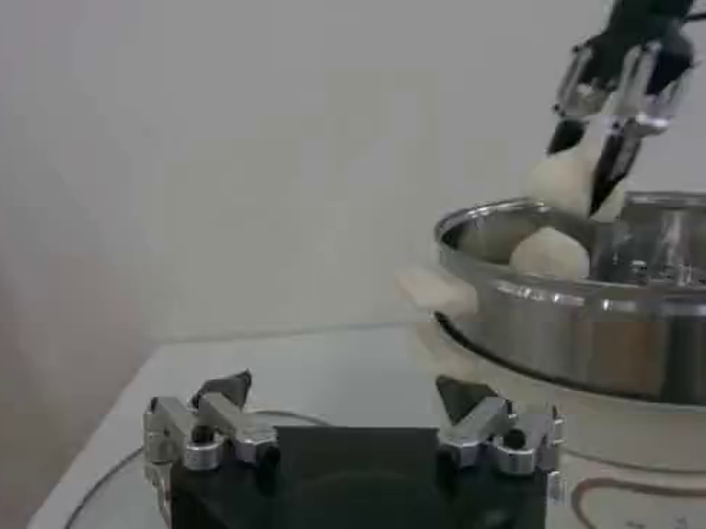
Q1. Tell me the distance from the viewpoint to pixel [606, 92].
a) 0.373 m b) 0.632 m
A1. a) 0.373 m

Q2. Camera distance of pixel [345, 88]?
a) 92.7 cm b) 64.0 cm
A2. b) 64.0 cm

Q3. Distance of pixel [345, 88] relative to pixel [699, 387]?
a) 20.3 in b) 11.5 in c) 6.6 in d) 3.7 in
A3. a) 20.3 in

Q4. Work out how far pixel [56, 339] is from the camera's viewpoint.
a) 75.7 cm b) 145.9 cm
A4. a) 75.7 cm

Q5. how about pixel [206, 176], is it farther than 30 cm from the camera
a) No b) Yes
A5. b) Yes

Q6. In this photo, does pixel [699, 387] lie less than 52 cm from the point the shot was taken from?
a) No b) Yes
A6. b) Yes

